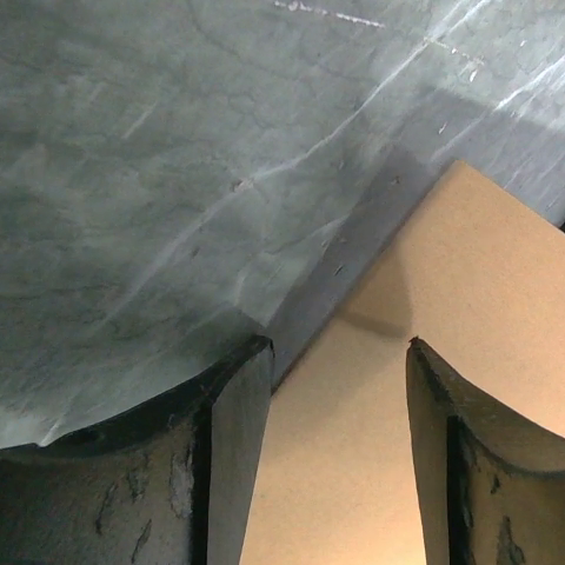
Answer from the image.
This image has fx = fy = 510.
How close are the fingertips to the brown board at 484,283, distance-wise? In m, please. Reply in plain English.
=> The separation between the fingertips and the brown board at 484,283 measures 0.053 meters.
